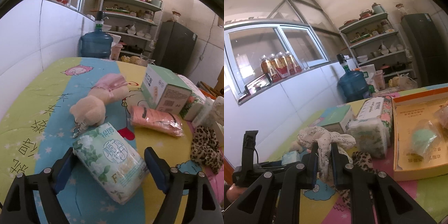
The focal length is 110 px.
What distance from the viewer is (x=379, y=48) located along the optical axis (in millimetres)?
1634

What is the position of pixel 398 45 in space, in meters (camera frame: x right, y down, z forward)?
(1.083, -1.121, 1.292)

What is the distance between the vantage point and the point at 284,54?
55.7cm

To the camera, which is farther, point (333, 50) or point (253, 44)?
point (333, 50)

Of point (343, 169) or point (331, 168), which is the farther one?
point (331, 168)

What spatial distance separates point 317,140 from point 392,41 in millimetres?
2192

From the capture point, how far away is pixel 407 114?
0.232 metres

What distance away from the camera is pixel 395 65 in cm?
154.8

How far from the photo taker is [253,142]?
15.8cm

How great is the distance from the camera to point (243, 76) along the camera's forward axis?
1.334ft

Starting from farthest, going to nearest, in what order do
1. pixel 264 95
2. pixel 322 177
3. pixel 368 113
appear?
1. pixel 264 95
2. pixel 368 113
3. pixel 322 177

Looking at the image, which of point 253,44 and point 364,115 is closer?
point 364,115

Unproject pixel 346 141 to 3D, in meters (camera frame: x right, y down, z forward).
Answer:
(0.013, 0.037, 0.130)

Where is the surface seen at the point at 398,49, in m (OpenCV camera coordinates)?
(1.067, -1.048, 1.327)

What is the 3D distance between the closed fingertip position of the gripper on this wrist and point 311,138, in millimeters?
22

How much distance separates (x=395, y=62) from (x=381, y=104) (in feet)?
6.495

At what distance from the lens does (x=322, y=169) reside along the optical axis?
0.090m

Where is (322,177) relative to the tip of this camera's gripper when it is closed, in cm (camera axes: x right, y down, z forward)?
(0.0, 2.0, -3.8)

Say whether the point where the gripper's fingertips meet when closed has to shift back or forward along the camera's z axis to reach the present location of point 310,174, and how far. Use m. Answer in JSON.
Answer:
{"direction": "back", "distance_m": 0.059}

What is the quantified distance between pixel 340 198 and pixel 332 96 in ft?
2.709

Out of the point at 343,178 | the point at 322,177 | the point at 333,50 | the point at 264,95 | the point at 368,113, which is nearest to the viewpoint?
the point at 343,178

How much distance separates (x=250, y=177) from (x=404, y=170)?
0.253 m

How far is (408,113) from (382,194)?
25.2 centimetres

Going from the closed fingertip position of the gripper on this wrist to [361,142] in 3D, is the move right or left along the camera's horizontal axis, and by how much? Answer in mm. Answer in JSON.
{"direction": "right", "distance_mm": 56}

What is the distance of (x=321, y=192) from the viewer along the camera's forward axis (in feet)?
0.497

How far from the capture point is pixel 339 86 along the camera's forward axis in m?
1.055

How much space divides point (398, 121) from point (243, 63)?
2.669ft
